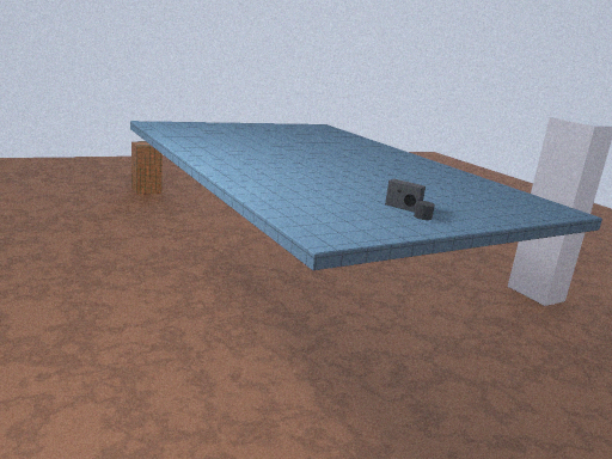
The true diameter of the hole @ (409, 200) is 0.026 meters.
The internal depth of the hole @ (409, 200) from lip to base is 0.023 meters.
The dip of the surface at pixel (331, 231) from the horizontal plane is 0°.
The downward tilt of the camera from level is 19°.
